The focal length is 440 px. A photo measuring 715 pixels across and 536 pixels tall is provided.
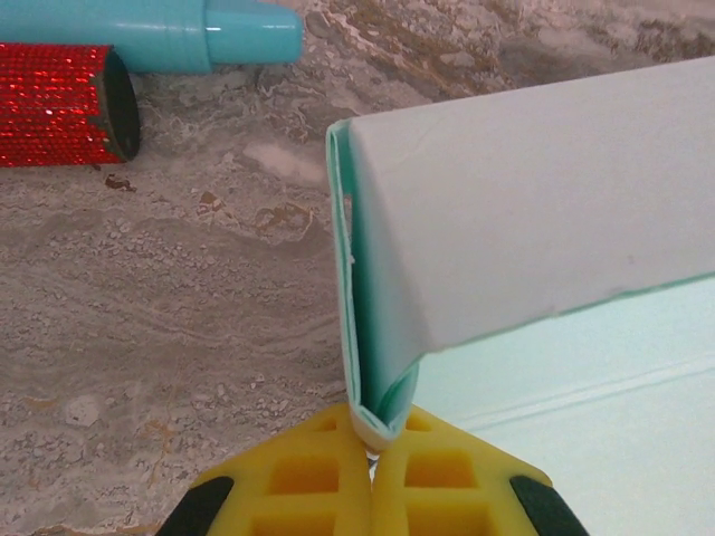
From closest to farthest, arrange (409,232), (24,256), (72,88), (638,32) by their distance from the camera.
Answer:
(409,232)
(72,88)
(24,256)
(638,32)

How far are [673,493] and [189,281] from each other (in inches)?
7.24

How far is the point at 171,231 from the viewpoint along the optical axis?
165mm

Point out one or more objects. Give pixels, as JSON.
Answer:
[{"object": "paper box", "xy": [536, 201]}]

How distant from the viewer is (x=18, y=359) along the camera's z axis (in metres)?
0.146

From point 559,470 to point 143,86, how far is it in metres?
0.214

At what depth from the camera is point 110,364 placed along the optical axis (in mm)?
150

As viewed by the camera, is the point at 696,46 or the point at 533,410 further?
the point at 696,46

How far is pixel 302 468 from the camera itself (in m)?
0.070

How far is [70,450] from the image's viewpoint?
5.57 inches

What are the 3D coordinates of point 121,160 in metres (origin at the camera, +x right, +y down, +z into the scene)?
(-0.086, -0.038, 0.154)

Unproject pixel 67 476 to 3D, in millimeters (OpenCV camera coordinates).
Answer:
(-95, 67, 140)

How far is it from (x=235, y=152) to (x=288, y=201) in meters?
0.030

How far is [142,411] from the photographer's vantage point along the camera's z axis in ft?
0.484

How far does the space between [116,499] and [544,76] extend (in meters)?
0.246

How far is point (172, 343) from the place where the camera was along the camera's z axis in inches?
6.08

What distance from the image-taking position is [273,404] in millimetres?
154

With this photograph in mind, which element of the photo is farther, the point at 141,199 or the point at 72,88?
the point at 141,199
